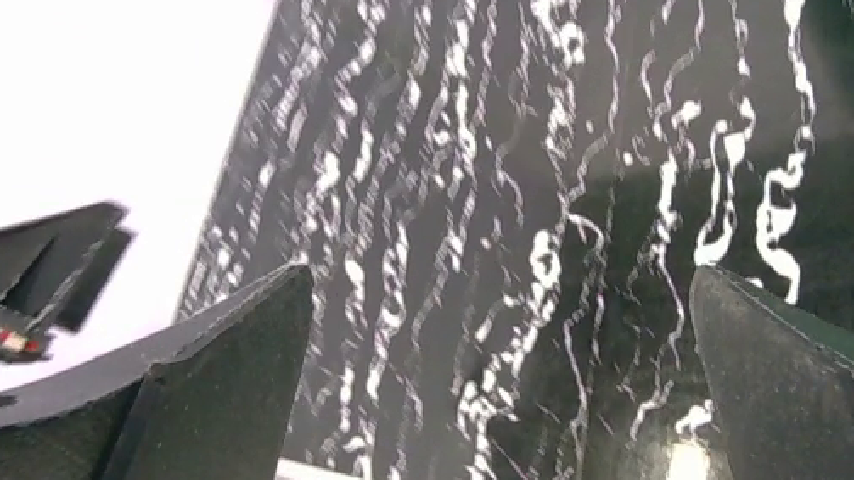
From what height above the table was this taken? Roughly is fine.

around 0.40 m

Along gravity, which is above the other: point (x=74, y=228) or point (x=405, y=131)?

point (x=74, y=228)

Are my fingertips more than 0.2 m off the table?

yes

